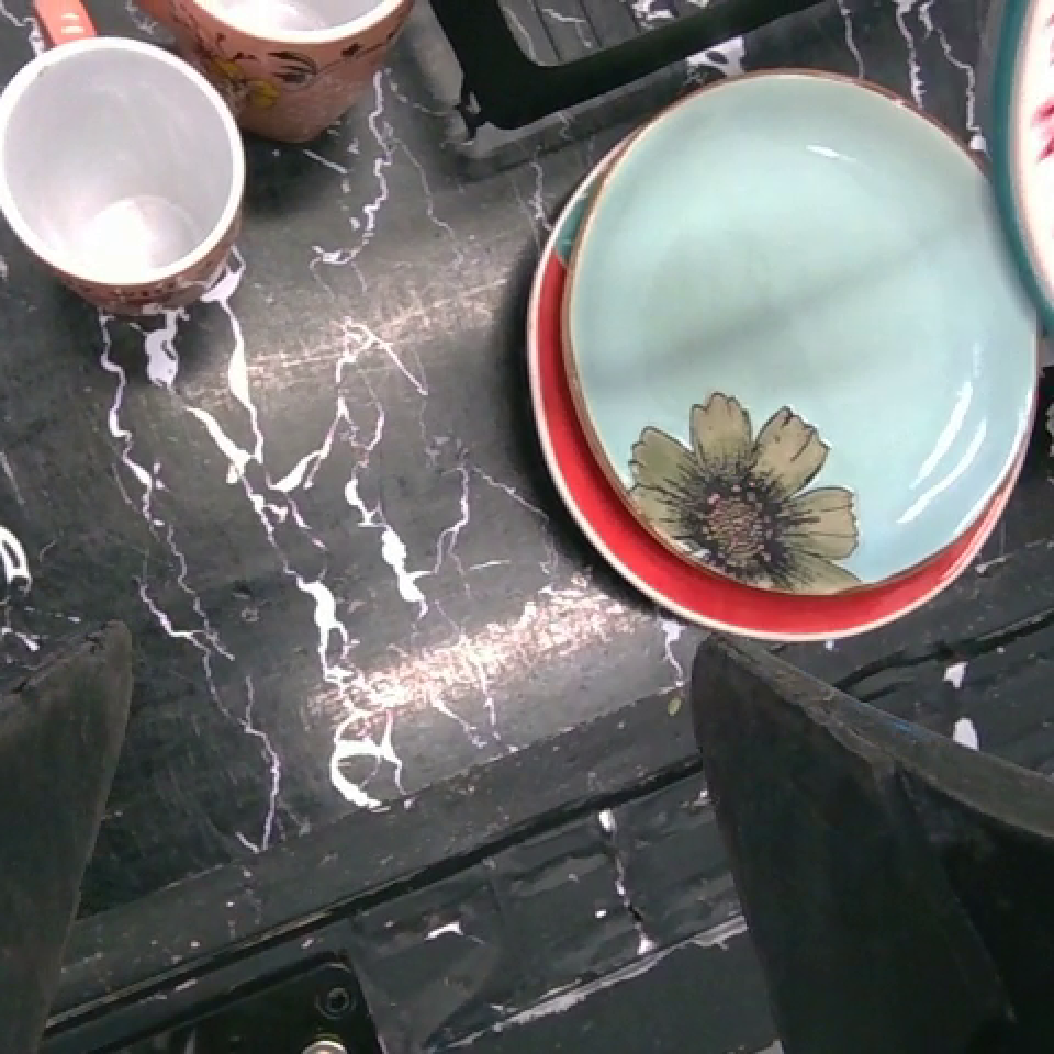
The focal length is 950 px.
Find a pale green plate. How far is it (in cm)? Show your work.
Pixel: (806, 308)
Edge pixels: (709, 86), (883, 581)
Size in pixels = sqrt((883 - 709)**2 + (581 - 86)**2) = 525 px
Real size ~ 19.9 cm
Depth = focal length * real size / size in pixels = 950 * 19.9 / 525 = 36.0 cm
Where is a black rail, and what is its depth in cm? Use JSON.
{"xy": [277, 1015], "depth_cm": 35.3}
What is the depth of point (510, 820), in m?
0.375
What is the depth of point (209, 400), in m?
0.351
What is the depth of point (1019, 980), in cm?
6.9
